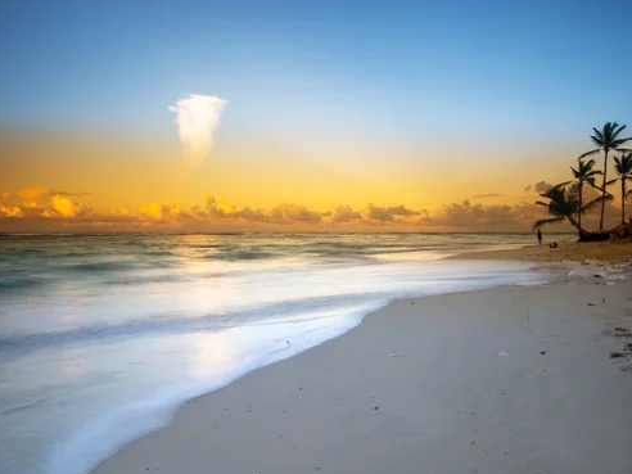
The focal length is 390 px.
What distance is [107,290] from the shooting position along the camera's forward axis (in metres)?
15.4

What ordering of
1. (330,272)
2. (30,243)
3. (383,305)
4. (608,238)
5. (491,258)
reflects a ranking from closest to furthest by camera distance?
(383,305) → (330,272) → (491,258) → (608,238) → (30,243)

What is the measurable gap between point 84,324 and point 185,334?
3319 millimetres

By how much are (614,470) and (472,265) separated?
61.6 ft

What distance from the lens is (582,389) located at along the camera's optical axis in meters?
3.50

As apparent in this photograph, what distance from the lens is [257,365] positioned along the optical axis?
16.9 feet

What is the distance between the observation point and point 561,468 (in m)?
2.47

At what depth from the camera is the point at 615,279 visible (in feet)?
32.7

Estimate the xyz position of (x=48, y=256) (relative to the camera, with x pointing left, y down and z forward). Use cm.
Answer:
(2432, 178, 3566)

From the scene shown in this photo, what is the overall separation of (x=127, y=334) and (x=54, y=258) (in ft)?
101

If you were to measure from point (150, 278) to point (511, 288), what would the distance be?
16.8 meters

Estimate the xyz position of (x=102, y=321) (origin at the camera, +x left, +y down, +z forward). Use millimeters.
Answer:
(5073, 2017, 9286)

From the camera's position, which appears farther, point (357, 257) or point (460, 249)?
point (460, 249)

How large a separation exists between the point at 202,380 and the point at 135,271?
21.2 m

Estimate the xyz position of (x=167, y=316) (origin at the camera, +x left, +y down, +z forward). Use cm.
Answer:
(363, 195, 956)

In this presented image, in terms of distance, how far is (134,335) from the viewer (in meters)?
7.70

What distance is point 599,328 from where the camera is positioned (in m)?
5.34

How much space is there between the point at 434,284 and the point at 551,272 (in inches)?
181

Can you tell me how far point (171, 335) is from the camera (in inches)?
295

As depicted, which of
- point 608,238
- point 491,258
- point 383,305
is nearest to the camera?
point 383,305

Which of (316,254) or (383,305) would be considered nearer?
(383,305)

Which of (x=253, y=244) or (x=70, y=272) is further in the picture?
(x=253, y=244)

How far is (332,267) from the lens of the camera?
2324 centimetres
